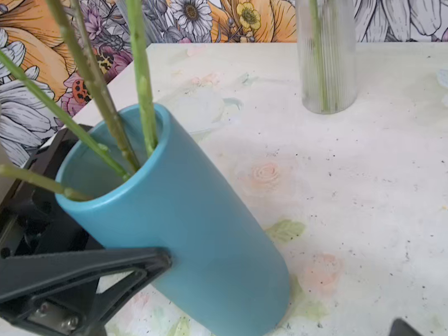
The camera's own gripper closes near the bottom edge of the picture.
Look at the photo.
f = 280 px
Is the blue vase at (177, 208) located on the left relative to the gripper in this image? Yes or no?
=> yes
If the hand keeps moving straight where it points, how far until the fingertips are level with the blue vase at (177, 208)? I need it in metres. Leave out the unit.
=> 0.059
